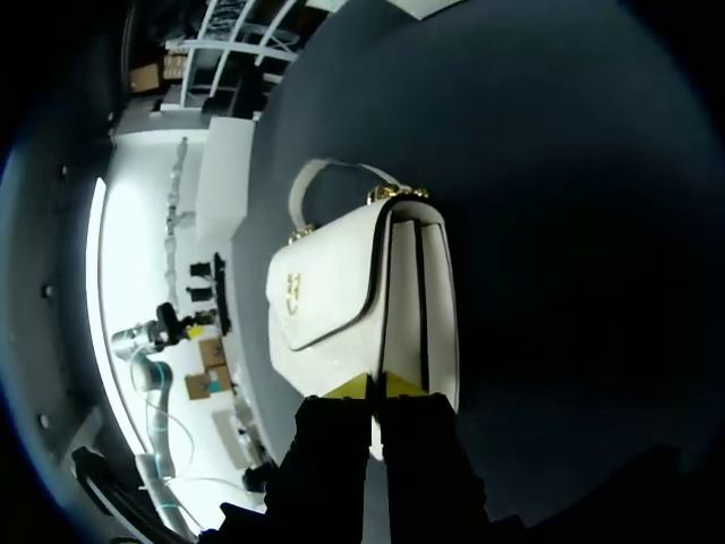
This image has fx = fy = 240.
The segment joining the surface at column 534, row 197 and the surface at column 177, row 240 has a length of 2473 mm.
distance from the surface at column 525, row 456 to the surface at column 248, row 101 is roughly 2261 mm
From the viewpoint of this photo, the surface at column 495, row 423 is 121 mm away.
